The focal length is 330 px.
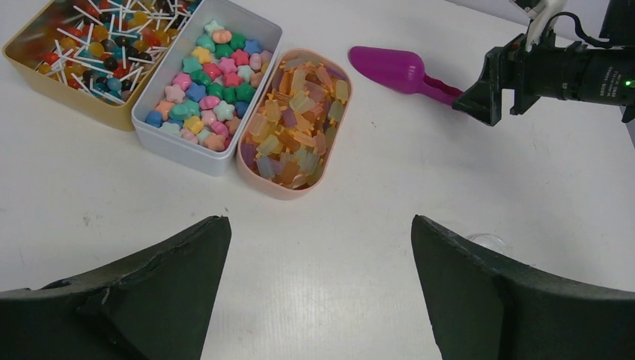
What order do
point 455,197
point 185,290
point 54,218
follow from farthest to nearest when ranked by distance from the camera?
point 455,197
point 54,218
point 185,290

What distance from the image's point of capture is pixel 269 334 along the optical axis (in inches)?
13.18

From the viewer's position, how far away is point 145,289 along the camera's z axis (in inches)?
3.14

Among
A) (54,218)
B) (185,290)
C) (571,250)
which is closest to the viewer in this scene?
(185,290)

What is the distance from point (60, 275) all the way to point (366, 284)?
312mm

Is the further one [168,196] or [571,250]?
[571,250]

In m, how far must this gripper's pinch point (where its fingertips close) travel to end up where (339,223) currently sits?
0.253

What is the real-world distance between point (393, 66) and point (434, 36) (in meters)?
0.164

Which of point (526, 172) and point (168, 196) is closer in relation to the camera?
point (168, 196)

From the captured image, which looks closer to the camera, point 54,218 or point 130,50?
point 54,218

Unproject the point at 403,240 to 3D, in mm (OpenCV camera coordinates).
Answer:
(102, 69, 424)

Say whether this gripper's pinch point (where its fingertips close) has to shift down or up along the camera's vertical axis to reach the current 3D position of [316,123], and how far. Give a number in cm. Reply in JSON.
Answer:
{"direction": "up", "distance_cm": 10.0}

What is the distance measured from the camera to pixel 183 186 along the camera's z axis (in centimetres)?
35.0

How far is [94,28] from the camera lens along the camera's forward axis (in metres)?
0.349

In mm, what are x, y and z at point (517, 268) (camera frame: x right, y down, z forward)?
(51, 22, 86)

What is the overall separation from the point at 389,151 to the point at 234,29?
10.28 inches

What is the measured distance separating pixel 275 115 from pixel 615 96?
1.215 feet

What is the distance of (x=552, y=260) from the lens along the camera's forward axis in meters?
0.500

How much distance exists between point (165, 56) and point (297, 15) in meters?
0.238

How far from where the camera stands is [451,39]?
1.923 ft

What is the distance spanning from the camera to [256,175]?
33.9 cm

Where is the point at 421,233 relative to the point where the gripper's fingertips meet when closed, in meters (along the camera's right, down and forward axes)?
(0.041, 0.000, -0.017)

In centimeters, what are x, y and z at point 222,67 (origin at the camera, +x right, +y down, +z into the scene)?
(-12.8, -14.9, 39.3)

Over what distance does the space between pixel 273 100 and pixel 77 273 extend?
269 millimetres

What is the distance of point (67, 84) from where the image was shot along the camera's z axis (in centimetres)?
32.6

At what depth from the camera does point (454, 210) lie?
1.532ft

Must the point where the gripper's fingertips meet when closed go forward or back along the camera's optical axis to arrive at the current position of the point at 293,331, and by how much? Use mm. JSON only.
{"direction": "forward", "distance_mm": 194}
